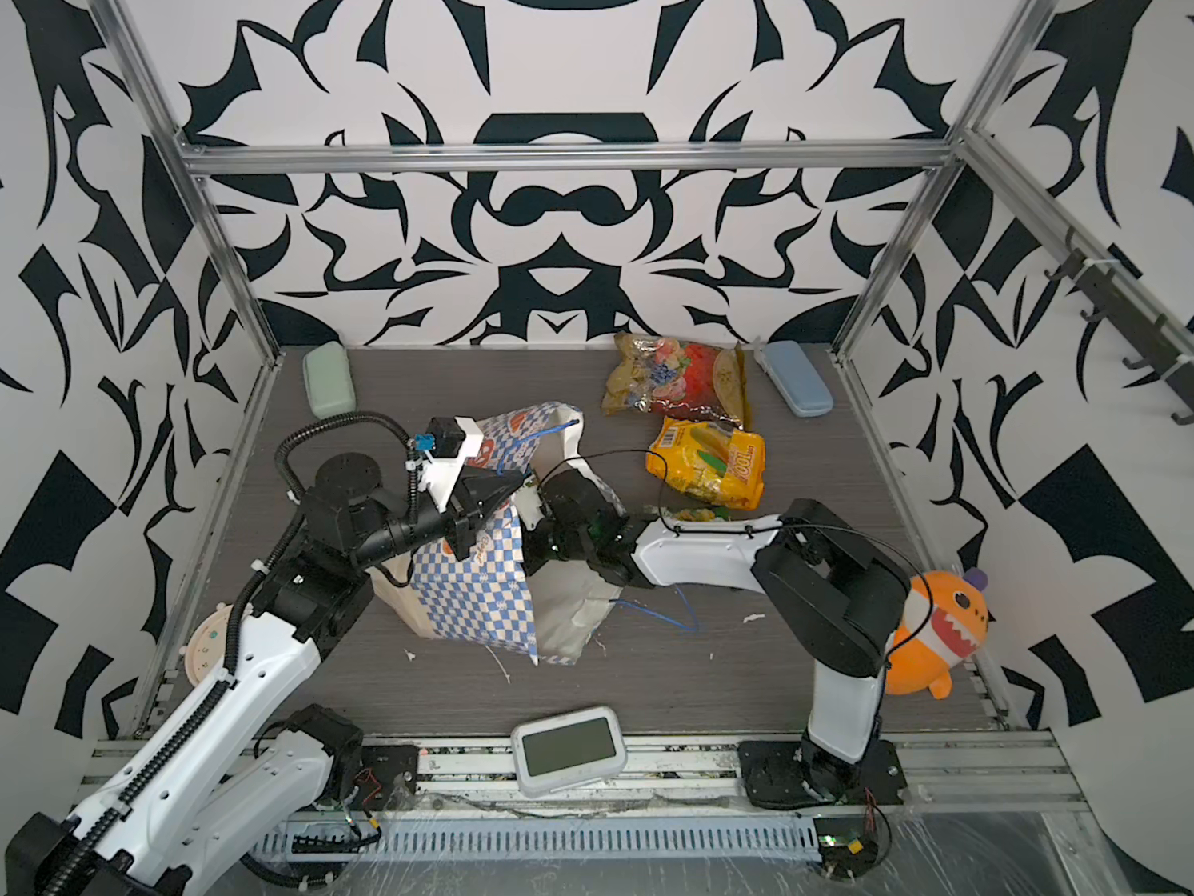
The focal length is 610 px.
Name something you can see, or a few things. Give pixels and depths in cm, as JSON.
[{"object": "gold fruit gummy bag", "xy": [670, 377], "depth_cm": 111.1}, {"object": "white slotted cable duct", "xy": [504, 838], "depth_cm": 71.7}, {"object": "aluminium cage frame", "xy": [989, 818], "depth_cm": 73.7}, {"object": "white digital timer", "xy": [553, 755], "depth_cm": 73.5}]
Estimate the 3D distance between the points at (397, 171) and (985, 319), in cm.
93.4
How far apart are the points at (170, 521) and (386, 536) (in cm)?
55.0
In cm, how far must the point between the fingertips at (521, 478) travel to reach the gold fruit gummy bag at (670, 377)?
53.0
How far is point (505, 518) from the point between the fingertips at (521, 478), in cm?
4.7
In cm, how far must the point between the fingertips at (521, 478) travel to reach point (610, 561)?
14.5
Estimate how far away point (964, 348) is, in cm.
96.9
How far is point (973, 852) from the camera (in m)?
0.704
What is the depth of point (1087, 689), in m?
0.734
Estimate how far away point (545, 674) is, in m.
0.839
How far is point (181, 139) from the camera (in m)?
0.930
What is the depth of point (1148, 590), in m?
0.656
